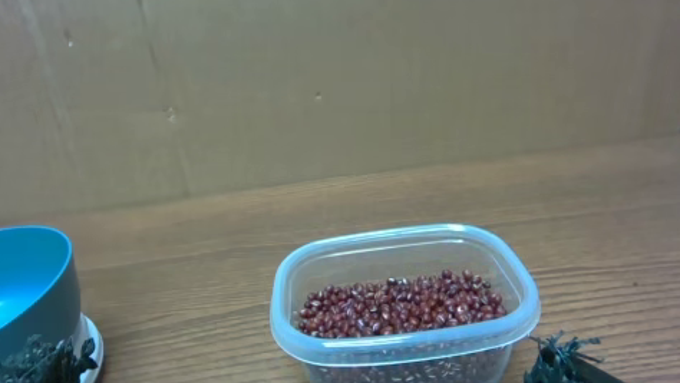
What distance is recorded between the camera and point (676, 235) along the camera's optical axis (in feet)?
1.420

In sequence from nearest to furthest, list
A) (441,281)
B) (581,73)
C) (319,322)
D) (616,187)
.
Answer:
(319,322), (441,281), (616,187), (581,73)

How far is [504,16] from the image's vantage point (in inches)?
22.14

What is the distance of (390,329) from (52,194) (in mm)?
549

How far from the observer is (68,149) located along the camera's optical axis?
594 millimetres

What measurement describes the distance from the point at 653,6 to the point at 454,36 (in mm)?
230

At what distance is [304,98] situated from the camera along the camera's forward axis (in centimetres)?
58.8

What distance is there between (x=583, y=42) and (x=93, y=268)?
2.053 feet

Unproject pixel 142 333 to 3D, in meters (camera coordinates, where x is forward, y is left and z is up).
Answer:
(0.383, 0.169, -0.121)

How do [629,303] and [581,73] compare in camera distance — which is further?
[581,73]

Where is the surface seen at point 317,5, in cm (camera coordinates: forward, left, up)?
(54.2, 2.7, 21.6)

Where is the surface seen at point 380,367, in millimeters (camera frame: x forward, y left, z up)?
(260, -23, -99)

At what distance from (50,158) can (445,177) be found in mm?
521

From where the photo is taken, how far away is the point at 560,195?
52.1cm

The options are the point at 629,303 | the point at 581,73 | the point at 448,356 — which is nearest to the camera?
the point at 448,356

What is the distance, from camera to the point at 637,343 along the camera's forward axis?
1.063ft

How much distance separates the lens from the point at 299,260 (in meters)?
0.335

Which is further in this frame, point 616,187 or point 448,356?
point 616,187

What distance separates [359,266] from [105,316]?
0.243 m

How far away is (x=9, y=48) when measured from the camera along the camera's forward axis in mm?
536

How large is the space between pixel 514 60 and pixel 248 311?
436mm

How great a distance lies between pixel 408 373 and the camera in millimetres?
265

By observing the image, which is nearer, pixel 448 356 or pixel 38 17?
pixel 448 356
